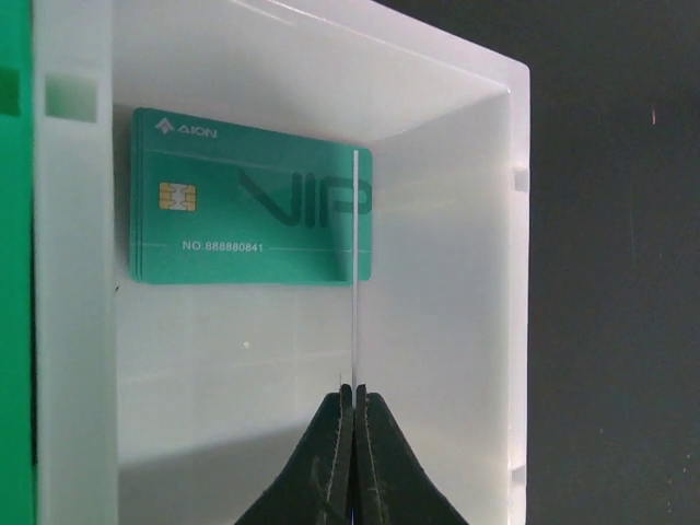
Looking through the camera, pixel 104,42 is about seven centimetres away.
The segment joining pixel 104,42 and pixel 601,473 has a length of thirty-seven centimetres.
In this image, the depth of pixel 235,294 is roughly sixteen centimetres.
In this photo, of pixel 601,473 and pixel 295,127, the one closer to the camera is pixel 295,127.
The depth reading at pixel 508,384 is thirteen centimetres.
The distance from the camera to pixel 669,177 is thirty-six centimetres.
